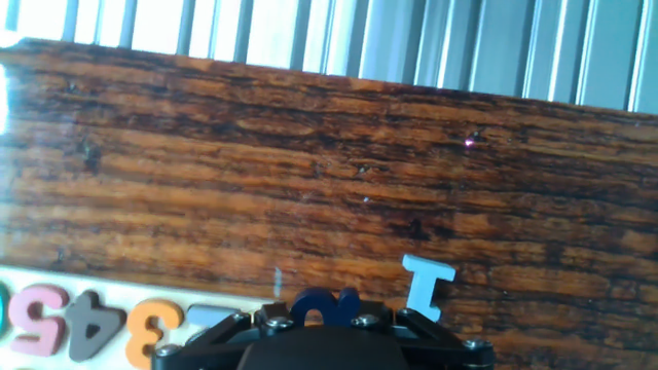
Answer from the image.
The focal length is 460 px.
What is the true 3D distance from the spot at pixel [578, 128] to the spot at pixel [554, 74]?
4.2 cm
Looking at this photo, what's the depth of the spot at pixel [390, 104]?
33.0 cm
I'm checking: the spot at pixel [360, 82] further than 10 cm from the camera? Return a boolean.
true
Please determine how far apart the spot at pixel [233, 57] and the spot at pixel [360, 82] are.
9.1 cm
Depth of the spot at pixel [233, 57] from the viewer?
32.8 cm
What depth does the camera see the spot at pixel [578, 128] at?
33.4 cm
